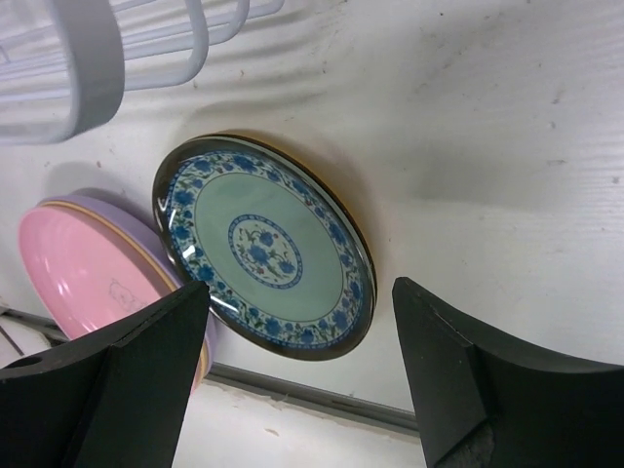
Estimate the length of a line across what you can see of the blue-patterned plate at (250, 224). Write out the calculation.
True span ≈ 14.2 cm
Opposite edges: (181, 146), (354, 346)
Span in pixels = √((354 - 181)² + (346 - 146)²) = 264 px
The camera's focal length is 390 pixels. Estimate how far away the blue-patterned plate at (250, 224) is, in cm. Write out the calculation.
Distance from the camera = focal length × true span / span in pixels = 390 × 14.2 / 264 = 21.0 cm
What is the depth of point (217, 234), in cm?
24.3
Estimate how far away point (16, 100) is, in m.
0.28
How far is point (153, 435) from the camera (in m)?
0.10
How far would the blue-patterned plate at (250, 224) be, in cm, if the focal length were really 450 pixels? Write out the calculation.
Distance from the camera = focal length × true span / span in pixels = 450 × 14.2 / 264 = 24.2 cm
